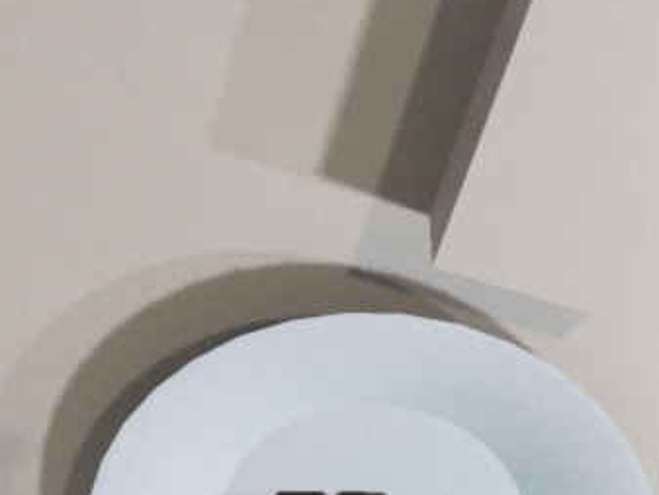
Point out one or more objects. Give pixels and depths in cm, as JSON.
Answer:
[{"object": "block", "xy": [646, 65], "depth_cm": 24.0}, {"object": "plate", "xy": [399, 431], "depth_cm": 31.3}]

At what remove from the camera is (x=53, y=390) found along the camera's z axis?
1.046 ft

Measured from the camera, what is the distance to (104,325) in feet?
1.02

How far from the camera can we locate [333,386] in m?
0.30

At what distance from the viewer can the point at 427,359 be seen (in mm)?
292

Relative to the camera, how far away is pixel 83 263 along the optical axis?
30.3cm

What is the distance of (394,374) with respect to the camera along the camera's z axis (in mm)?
299
